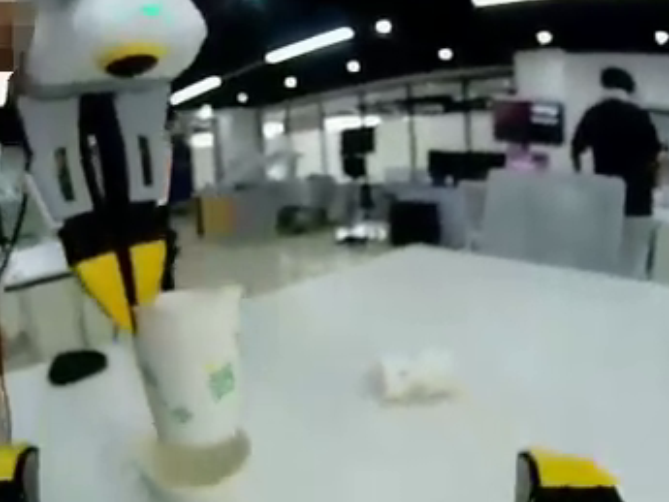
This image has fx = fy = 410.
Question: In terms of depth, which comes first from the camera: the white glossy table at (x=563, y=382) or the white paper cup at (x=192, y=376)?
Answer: The white paper cup.

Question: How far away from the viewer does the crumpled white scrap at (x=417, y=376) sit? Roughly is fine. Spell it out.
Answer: Seventeen inches.

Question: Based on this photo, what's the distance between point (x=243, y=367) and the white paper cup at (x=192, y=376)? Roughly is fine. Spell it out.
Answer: Fifteen inches.

